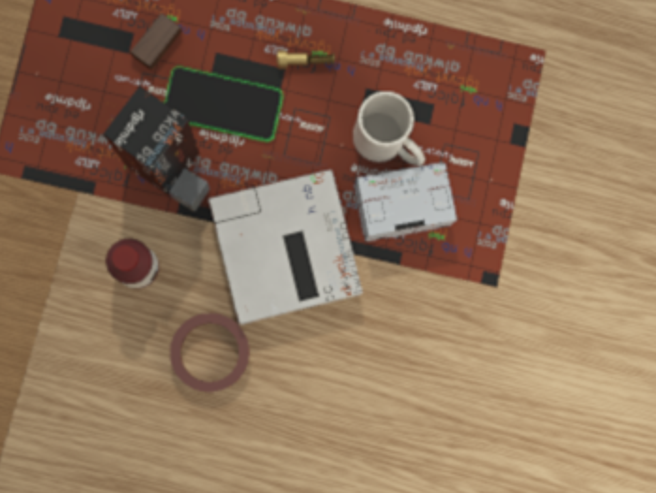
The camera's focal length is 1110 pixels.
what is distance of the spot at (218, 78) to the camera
1.50 m
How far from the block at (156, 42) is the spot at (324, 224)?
0.33 m
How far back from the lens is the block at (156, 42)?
1.48 m
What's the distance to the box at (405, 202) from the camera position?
1.44 m
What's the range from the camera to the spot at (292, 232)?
1.44 m
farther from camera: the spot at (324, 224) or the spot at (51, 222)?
the spot at (51, 222)
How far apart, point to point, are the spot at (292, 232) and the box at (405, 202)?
0.15 m
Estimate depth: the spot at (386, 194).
1.44 m
